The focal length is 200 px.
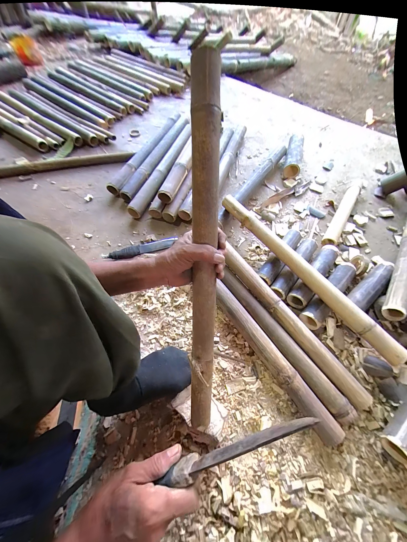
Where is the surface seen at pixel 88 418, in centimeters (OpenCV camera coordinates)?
(-28.2, 36.0, 48.4)

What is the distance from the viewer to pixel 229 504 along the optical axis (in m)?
0.411

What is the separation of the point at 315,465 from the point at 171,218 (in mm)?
801

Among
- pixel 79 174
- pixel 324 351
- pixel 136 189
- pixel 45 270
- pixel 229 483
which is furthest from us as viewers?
pixel 79 174

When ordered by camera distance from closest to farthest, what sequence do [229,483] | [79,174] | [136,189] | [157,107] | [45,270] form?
[45,270] → [229,483] → [136,189] → [79,174] → [157,107]

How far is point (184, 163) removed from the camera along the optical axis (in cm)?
83.4

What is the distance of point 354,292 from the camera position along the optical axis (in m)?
0.596

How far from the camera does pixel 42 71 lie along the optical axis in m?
1.228

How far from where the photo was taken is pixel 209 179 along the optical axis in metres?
0.312

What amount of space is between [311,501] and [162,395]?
0.381m

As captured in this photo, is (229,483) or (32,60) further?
(32,60)

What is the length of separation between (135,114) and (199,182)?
1103 millimetres

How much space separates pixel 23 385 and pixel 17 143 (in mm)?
1276

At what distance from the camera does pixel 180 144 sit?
0.903 m

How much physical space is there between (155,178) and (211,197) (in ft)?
1.893

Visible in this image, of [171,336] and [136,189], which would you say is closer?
[171,336]

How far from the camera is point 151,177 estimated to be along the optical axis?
0.793 m

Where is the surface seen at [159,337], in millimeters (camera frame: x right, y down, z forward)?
(-127, 192, 573)

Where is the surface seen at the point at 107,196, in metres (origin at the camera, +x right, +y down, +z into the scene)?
(-0.397, -0.310, 0.819)

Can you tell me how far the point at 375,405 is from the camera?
501 mm

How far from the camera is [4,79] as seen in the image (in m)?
1.210

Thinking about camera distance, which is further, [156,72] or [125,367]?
[156,72]

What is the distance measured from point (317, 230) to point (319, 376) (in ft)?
1.732
